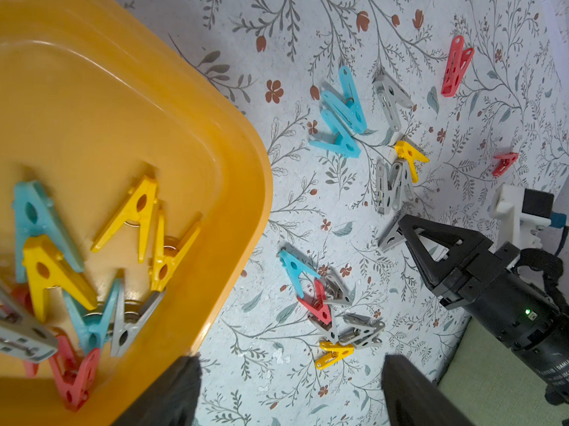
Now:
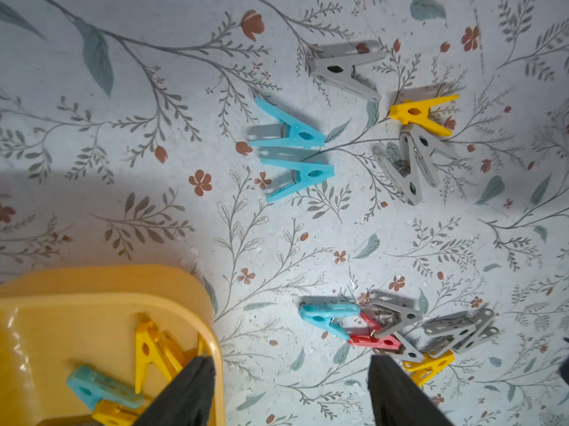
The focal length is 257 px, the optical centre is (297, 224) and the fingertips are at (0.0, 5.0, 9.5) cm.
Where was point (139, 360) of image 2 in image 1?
[125, 211]
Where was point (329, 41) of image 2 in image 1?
[390, 73]
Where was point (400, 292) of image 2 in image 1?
[344, 279]
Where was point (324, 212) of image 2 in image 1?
[334, 182]
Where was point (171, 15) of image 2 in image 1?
out of view
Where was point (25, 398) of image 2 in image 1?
out of view
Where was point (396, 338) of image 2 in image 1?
[330, 314]
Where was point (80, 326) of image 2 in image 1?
[72, 135]
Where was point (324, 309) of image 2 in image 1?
[298, 261]
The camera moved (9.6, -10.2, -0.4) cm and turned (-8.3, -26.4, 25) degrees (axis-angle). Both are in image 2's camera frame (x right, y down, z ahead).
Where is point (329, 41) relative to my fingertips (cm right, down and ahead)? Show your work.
Match in image 1: (390, 73)
Lens distortion: small
Without the rotation = (390, 73) rotated by (8.3, 26.4, -25) degrees = (456, -105)
Parallax in y = -105 − 41 = -146 px
Pixels from centre = -105 − 224 = -329 px
Depth = (focal length × move down − pixels from centre × move ahead) / parallax = (257 × (-10.2) − (-329) × (-0.4)) / (-146) = (-2621.4 − 131.6) / (-146) = -2753 / (-146) = 18.9 cm
Right of the camera ≈ 2.4 cm
Down from the camera ≈ -12.7 cm
From the fingertips = (right, down, depth) − fingertips = (2.4, -12.7, 18.9) − (0.0, 5.0, 9.5) = (2.4, -17.7, 9.4) cm
Between the fingers? no
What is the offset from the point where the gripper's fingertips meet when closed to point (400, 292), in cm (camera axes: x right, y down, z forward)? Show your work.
Match in image 1: (344, 279)
Lens distortion: small
Without the rotation = (344, 279) rotated by (8.3, 26.4, -25) degrees = (500, 190)
Parallax in y = 190 − 292 = -102 px
Pixels from centre = 190 − 224 = -34 px
Depth = (focal length × move down − pixels from centre × move ahead) / parallax = (257 × (-10.2) − (-34) × (-0.4)) / (-102) = (-2621.4 − 13.6) / (-102) = -2635 / (-102) = 25.8 cm
Right of the camera ≈ 10.4 cm
Down from the camera ≈ 6.4 cm
From the fingertips = (right, down, depth) − fingertips = (10.4, 6.4, 25.8) − (0.0, 5.0, 9.5) = (10.4, 1.4, 16.3) cm
Between the fingers? no
